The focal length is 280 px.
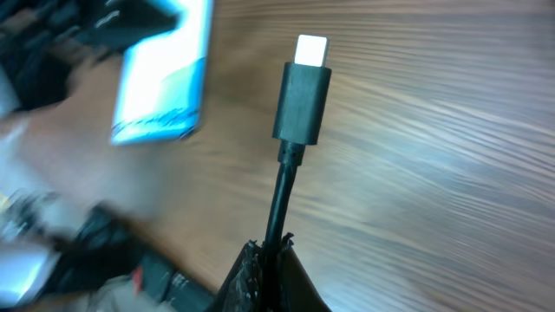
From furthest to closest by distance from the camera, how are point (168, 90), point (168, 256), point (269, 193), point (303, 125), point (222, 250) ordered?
point (168, 256) > point (222, 250) > point (269, 193) > point (168, 90) > point (303, 125)

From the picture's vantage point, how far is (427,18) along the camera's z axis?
0.337 m

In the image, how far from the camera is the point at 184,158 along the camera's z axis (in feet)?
1.590

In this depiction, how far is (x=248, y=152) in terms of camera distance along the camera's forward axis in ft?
1.411

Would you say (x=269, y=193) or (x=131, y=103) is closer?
(x=131, y=103)

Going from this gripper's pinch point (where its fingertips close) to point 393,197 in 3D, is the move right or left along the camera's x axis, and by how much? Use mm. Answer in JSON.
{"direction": "right", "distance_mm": 142}

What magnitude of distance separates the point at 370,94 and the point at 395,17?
10.1 centimetres

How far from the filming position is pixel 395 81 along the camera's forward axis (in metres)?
0.347

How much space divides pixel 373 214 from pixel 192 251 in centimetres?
29.3

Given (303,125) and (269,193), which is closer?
(303,125)

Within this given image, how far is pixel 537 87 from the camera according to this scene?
0.940 feet

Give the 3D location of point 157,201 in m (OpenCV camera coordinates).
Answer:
(-0.212, 0.084, 0.506)

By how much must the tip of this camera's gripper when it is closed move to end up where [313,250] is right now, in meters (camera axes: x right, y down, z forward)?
(0.051, 0.093, 0.279)

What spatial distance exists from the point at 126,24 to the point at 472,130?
1.162 ft

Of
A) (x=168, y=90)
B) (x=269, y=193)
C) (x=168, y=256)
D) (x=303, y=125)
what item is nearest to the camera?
(x=303, y=125)

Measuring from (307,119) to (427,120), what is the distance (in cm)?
30.0

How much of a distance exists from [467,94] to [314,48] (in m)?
0.314

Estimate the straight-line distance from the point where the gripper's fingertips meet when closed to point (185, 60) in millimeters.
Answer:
176

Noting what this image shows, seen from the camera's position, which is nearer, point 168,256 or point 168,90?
point 168,90

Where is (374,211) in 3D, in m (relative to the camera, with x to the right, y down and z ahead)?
(0.122, 0.070, 0.345)

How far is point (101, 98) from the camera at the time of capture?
60.4 centimetres

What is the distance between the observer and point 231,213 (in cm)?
43.4

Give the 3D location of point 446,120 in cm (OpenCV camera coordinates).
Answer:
(19.5, -3.9, 31.9)

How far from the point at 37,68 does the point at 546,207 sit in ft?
1.684

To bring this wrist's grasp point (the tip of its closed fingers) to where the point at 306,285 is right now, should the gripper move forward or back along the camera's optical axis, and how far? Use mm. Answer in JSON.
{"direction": "back", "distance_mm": 31}

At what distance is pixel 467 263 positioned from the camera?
0.300m

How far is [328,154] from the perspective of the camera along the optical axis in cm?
37.6
